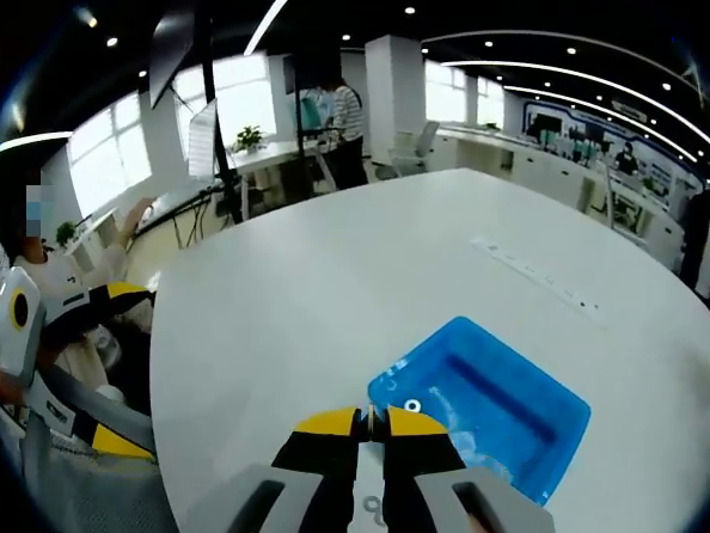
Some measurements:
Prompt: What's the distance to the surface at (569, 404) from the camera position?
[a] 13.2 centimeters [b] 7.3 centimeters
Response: [a]

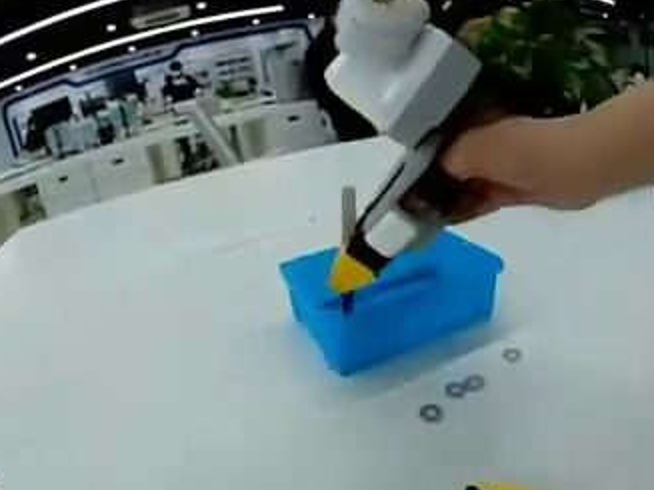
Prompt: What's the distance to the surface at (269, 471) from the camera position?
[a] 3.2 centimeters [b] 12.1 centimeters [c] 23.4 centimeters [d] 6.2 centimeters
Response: [c]

